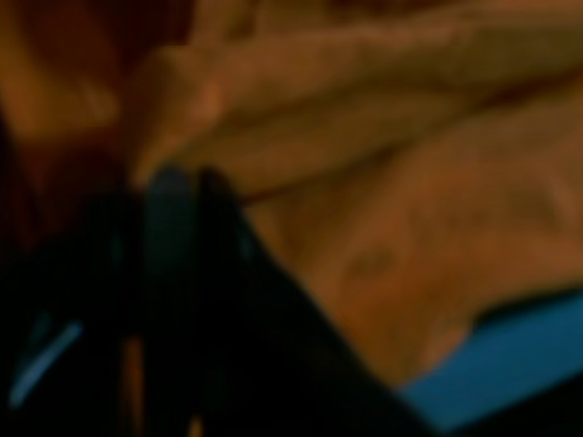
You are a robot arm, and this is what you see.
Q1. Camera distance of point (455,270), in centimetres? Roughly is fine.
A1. 19

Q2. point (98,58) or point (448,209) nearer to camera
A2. point (98,58)

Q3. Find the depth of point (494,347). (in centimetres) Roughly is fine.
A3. 22

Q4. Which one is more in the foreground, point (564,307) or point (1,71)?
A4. point (1,71)

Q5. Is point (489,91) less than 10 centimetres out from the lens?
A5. Nope.

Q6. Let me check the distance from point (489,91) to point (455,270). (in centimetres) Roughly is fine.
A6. 5

